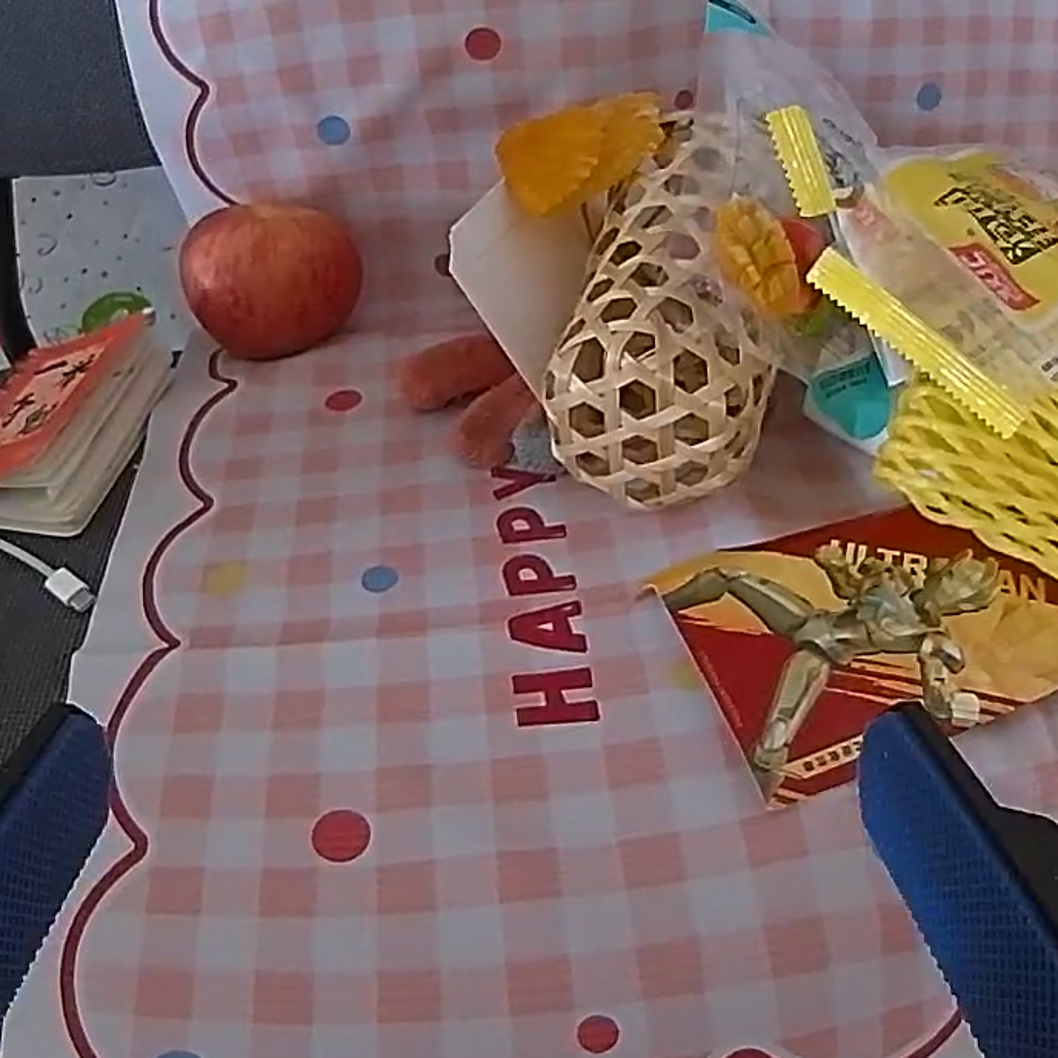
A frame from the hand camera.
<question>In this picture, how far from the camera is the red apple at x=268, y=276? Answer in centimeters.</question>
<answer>Seen from the camera, the red apple at x=268, y=276 lies at a depth of 38.7 centimeters.</answer>
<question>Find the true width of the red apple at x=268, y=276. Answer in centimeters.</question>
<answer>The true width of the red apple at x=268, y=276 is 7.9 centimeters.</answer>
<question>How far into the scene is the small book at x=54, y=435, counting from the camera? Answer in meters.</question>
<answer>The distance between the lens and the small book at x=54, y=435 is 0.329 meters.</answer>
